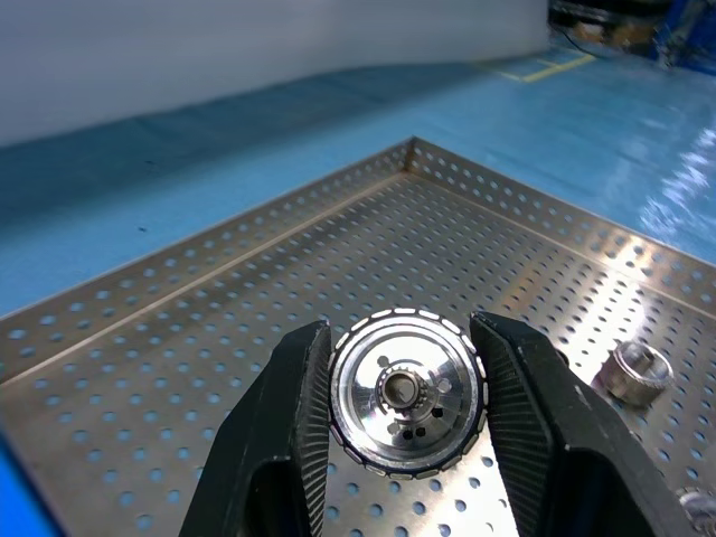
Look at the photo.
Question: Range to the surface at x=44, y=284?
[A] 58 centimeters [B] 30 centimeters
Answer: [B]

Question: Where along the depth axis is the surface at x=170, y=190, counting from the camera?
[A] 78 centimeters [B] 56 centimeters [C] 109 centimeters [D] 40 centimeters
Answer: [D]

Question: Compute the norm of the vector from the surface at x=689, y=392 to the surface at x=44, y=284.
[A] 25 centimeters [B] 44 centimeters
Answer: [B]

